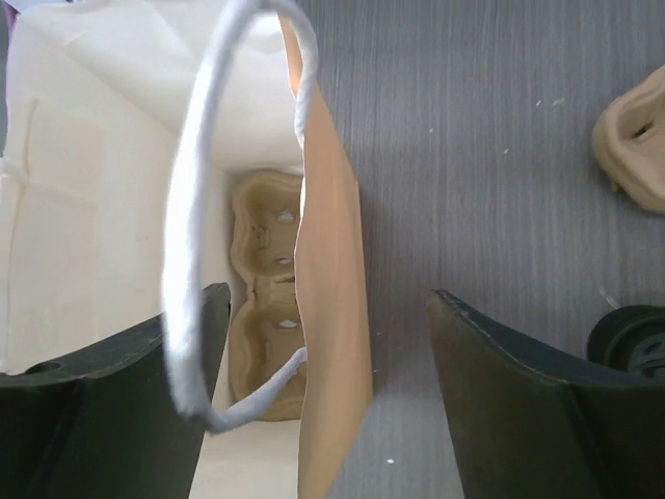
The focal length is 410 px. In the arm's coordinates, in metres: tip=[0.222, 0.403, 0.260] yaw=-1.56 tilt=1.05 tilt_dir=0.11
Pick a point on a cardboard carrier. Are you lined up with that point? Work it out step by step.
Cardboard carrier: at (262, 313)
Going straight down, the gripper lands at: (326, 298)
Error right in the image ≈ -0.095 m
Error up in the image ≈ -0.004 m
Image right, in the arm's axes = (cos(yaw), sin(yaw)) = (cos(-1.56), sin(-1.56)) = (0.011, -1.000)
Image up, in the arm's axes = (-sin(yaw), cos(yaw)) = (1.000, 0.011)
Move = error right * image right + error up * image up = -0.095 * (0.011, -1.000) + (-0.004) * (1.000, 0.011) = (-0.005, 0.095) m
New position = tip + move = (0.222, 0.403) + (-0.005, 0.095) = (0.217, 0.498) m
Length of the move = sqrt((-0.005)^2 + 0.095^2) = 0.095 m
Lined up (within 0.02 m)? 0.095 >= 0.02, so no
